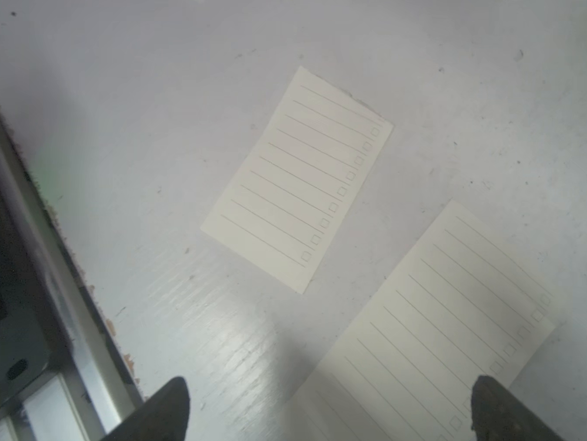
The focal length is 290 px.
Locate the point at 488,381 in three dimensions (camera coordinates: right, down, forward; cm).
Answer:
(5.9, 4.6, 8.3)

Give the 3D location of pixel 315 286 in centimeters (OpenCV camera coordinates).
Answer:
(1.3, 3.3, 15.3)

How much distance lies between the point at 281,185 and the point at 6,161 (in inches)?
6.97

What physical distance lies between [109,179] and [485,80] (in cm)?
24.5

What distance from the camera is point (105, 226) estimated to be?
18.5 cm

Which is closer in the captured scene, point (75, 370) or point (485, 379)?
point (485, 379)

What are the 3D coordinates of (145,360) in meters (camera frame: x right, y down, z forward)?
(-0.075, 0.068, 0.157)

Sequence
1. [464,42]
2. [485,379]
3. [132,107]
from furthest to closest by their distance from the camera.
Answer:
[132,107]
[464,42]
[485,379]

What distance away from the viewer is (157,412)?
0.081 meters

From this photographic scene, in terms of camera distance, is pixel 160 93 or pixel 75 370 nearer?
pixel 75 370

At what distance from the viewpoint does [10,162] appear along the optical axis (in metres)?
0.202

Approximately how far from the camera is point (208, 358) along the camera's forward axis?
15.2 centimetres

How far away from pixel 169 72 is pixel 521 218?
240 mm

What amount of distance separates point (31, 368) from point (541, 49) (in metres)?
0.331

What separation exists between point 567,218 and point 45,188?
30.5 cm

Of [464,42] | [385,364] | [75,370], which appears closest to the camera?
[385,364]

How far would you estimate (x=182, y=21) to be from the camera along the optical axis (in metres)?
0.229

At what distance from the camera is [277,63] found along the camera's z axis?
20.3 cm

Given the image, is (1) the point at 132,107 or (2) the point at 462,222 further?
(1) the point at 132,107

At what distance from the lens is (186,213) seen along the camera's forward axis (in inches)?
7.06

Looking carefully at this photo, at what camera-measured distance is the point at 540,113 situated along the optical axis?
0.163 metres

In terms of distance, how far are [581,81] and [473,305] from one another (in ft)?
0.489

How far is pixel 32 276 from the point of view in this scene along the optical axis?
0.553 ft
